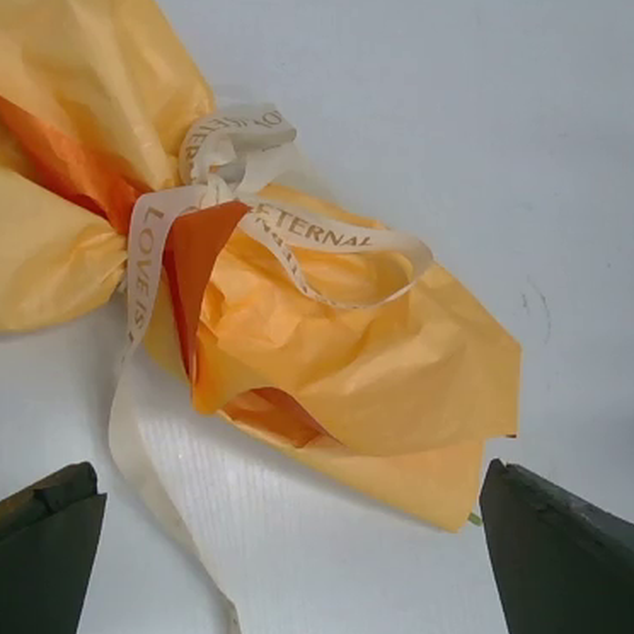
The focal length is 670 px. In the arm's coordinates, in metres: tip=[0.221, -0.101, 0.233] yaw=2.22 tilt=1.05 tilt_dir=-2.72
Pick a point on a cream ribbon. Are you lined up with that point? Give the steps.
Cream ribbon: pixel (309, 230)
Where the gripper would land if lowered straight down: (145, 482)
Offset right in the picture ~ 0.069 m
Offset up in the picture ~ 0.125 m
Picture right, in the arm's axes = (cos(yaw), sin(yaw)) = (cos(2.22), sin(2.22)) = (-0.605, 0.797)
Picture up, in the arm's axes = (-sin(yaw), cos(yaw)) = (-0.797, -0.605)
Move = offset right * picture right + offset up * picture up = 0.069 * (-0.605, 0.797) + 0.125 * (-0.797, -0.605) = (-0.141, -0.021) m
New position = tip + move = (0.221, -0.101) + (-0.141, -0.021) = (0.080, -0.122) m
Distance to move = sqrt((-0.141)**2 + (-0.021)**2) = 0.143 m
Lined up (within 0.02 m)? 0.143 >= 0.02, so no
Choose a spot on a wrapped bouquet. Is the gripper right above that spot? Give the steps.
Wrapped bouquet: pixel (329, 340)
Where the gripper would land if lowered straight down: (145, 482)
Offset right in the picture ~ 0.089 m
Offset up in the picture ~ 0.076 m
Picture right, in the arm's axes = (cos(yaw), sin(yaw)) = (cos(2.22), sin(2.22)) = (-0.605, 0.797)
Picture up, in the arm's axes = (-sin(yaw), cos(yaw)) = (-0.797, -0.605)
Move = offset right * picture right + offset up * picture up = 0.089 * (-0.605, 0.797) + 0.076 * (-0.797, -0.605) = (-0.114, 0.025) m
New position = tip + move = (0.221, -0.101) + (-0.114, 0.025) = (0.107, -0.076) m
Distance to move = sqrt((-0.114)**2 + 0.025**2) = 0.117 m
Lined up (within 0.02 m)? 0.117 >= 0.02, so no
